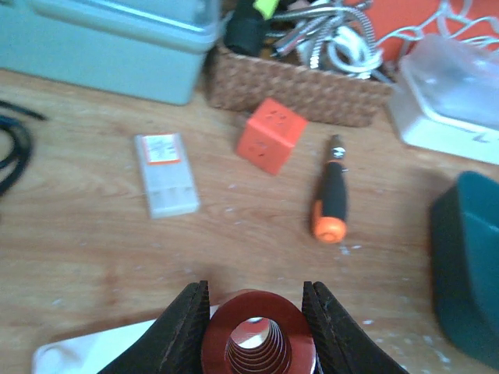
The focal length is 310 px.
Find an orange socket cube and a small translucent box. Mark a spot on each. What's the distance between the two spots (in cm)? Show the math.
Orange socket cube: pixel (274, 128), depth: about 34.2 cm
Small translucent box: pixel (167, 174), depth: about 31.3 cm
Difference in the image plane: about 12.5 cm
Depth difference = 34.2 - 31.3 = 2.9 cm
Straight-line distance = sqrt(difference in the image plane^2 + depth difference^2) = sqrt(12.5^2 + 2.9^2) = 12.8 cm
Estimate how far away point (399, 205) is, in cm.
42.8
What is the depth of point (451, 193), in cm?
39.4
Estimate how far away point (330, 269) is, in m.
0.332
